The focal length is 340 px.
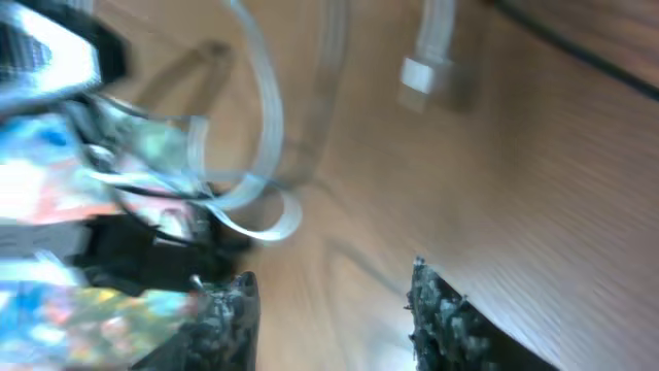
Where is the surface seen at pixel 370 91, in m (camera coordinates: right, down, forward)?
(0.046, -0.097, 0.350)

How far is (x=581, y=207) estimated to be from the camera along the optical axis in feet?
0.58

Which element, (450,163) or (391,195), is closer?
(450,163)

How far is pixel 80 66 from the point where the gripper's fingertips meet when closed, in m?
0.12

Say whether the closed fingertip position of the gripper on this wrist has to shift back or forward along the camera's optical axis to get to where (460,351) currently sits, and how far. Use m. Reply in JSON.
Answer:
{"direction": "back", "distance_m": 0.033}

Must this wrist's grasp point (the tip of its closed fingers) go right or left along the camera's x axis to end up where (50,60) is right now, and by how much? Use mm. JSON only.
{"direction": "left", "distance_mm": 98}

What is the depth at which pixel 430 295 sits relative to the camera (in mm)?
81

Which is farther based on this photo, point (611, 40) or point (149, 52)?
point (149, 52)

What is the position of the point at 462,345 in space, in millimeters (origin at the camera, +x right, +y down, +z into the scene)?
(25, 30, 62)

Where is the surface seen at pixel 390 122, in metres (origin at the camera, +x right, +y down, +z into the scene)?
(0.060, -0.057, 0.311)

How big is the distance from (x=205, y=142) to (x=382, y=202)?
23.01 inches

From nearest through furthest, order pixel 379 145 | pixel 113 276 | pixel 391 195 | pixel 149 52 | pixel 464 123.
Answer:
pixel 464 123 → pixel 391 195 → pixel 379 145 → pixel 113 276 → pixel 149 52

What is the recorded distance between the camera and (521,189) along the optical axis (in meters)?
0.20

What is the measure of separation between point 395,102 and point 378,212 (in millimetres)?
107

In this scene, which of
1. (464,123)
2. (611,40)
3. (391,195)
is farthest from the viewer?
(391,195)

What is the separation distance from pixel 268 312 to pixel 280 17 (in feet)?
1.78

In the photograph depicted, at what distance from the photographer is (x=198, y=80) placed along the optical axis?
0.84 m

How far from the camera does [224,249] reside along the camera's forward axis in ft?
1.56

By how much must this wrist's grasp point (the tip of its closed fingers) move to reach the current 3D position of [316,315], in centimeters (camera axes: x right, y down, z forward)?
(-0.9, 8.5, 20.8)

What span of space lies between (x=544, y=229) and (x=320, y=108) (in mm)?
288

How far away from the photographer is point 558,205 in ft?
0.61

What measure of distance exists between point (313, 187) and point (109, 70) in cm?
26.0

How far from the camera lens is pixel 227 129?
67.2 cm

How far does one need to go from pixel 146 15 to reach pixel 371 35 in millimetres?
599

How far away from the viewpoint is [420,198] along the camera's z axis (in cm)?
25.8

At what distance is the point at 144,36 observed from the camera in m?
0.75

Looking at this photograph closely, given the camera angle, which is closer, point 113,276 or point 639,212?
point 639,212
